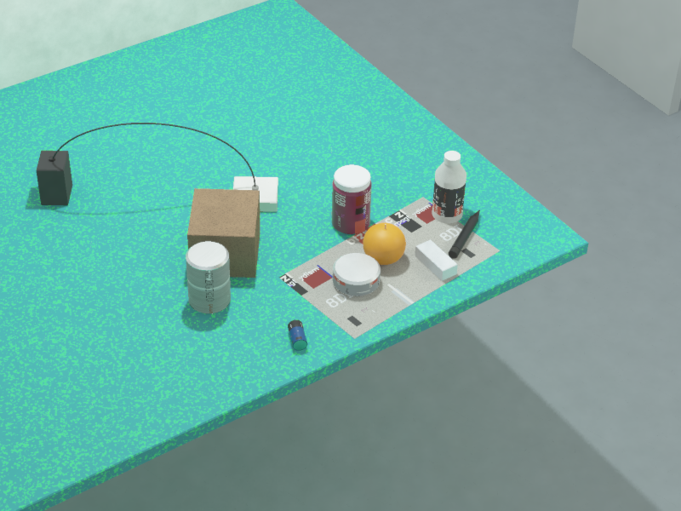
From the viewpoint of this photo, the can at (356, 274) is 258 cm away.
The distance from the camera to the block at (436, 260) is 263 cm.
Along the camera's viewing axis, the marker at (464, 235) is 270 cm out.
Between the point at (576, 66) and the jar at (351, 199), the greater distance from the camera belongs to the point at (576, 66).
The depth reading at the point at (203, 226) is 258 cm.
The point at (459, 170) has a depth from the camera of 269 cm.
